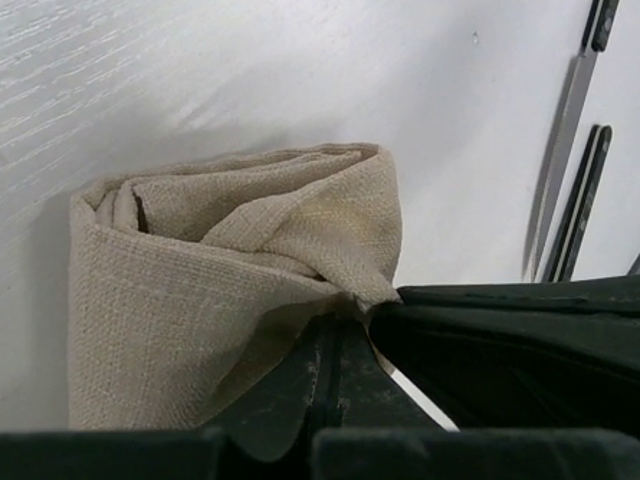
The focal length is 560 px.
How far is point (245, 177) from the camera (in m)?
0.128
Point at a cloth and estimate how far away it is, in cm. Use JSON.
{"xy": [206, 263], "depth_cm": 10.6}
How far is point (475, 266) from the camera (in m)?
0.253
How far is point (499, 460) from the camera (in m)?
0.032
